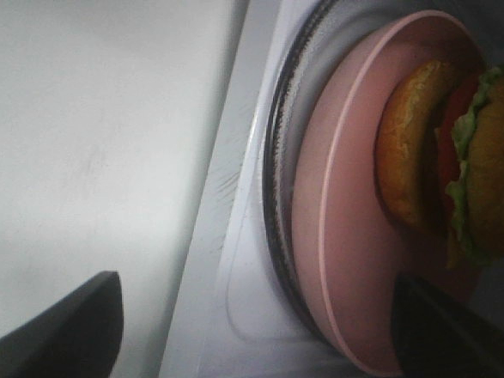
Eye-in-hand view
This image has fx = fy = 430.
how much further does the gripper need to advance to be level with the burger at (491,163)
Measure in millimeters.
Estimated 109 mm.
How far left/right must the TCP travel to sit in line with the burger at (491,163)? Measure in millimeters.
122 mm to the right, approximately.
